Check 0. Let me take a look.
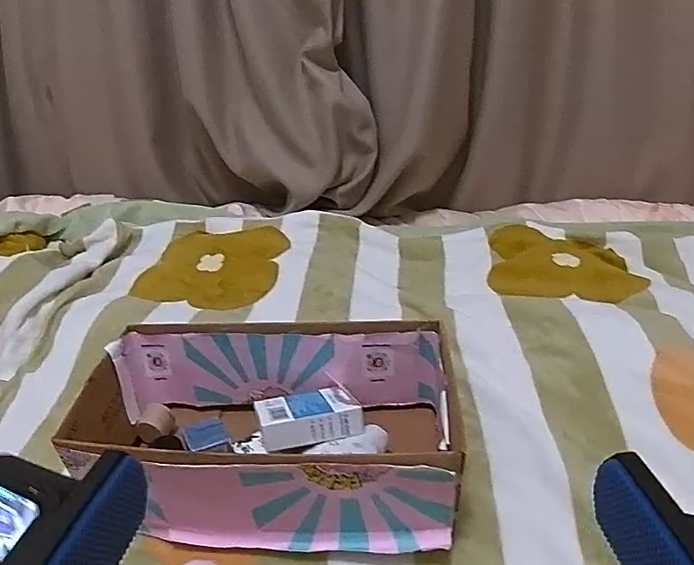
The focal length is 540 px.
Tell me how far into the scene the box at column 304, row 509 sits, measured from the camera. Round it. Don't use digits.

Thirty-six centimetres

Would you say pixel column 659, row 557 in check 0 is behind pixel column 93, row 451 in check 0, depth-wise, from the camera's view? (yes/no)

No

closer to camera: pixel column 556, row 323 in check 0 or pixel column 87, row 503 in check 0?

Pixel column 87, row 503 in check 0

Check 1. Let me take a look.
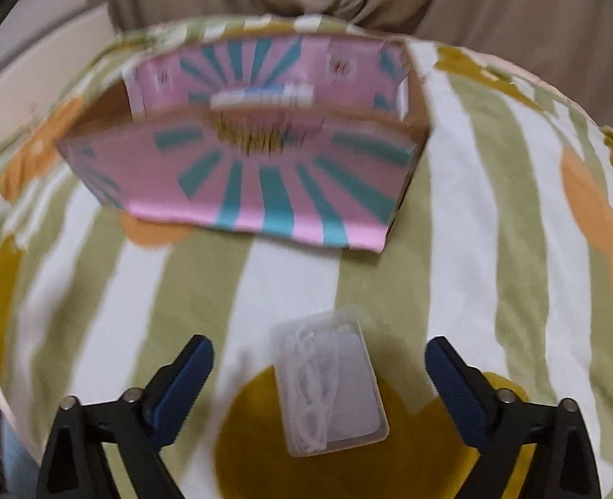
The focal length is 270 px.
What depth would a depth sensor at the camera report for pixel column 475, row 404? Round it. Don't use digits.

Six centimetres

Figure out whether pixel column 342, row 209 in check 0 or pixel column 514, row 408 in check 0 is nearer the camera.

Pixel column 514, row 408 in check 0

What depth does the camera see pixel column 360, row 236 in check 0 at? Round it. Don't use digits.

Eighty-nine centimetres

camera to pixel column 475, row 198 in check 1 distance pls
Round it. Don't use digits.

Twenty centimetres

